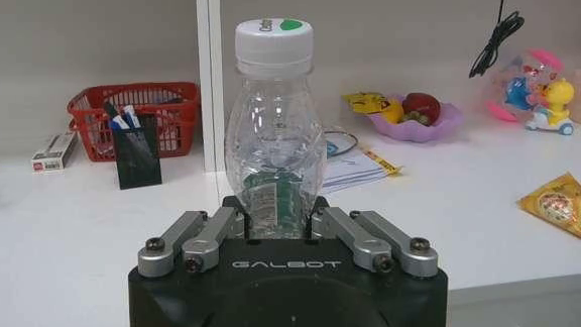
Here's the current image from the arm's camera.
Q1. The black pen holder at x=137, y=153 width?
A1. Best guess: 7.0 cm.

Q2. Is the black pen holder at x=137, y=153 or the pink bowl at x=410, y=119 the nearer one?
A2. The black pen holder is closer to the camera.

Q3. Report the point-to-point distance between the pink bowl at x=410, y=119 and the black pen holder at x=137, y=153.
A3. 56.2 cm

